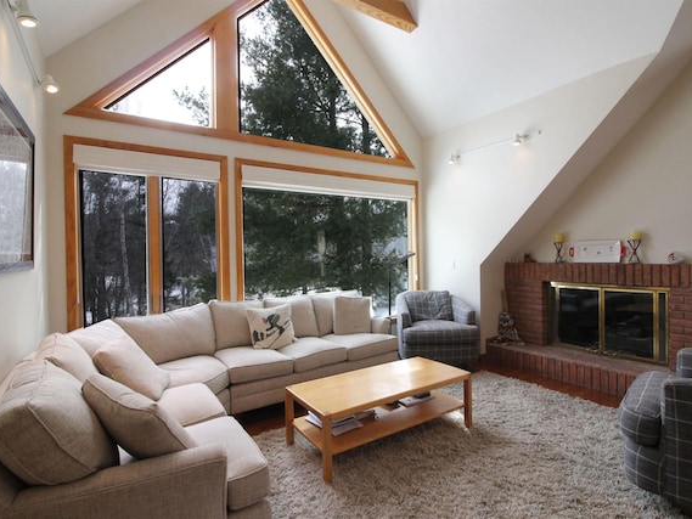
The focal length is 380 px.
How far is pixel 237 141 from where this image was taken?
12.2ft

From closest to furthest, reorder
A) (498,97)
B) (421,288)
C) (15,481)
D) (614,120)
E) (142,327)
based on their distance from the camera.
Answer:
(15,481) < (142,327) < (614,120) < (498,97) < (421,288)

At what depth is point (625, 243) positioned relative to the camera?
12.2ft

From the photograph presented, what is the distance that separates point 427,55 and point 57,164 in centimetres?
363

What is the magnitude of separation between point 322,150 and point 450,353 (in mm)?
2607

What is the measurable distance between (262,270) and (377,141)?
7.36 feet

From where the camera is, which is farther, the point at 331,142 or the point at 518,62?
the point at 331,142

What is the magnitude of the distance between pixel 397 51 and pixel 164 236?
320 cm

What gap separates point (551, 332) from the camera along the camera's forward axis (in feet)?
14.3

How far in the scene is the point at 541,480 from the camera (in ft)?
6.82

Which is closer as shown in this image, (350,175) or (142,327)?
(142,327)

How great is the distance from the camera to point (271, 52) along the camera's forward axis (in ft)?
13.3

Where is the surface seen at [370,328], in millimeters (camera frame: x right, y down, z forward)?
(252, 721, 3943)

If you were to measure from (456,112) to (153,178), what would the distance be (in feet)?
11.0

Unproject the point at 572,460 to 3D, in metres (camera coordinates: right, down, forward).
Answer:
(1.35, 1.20, 2.27)

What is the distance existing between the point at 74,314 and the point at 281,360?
5.50 feet

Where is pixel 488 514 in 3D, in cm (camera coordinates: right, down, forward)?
(69, 123, 183)

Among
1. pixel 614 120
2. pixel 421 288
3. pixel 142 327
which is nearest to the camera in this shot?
pixel 142 327

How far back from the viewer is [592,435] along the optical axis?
8.37ft

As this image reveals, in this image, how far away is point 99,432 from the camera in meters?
1.35

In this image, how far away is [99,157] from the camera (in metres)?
3.06

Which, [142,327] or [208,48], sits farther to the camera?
[208,48]

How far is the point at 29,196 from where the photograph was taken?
2.20m
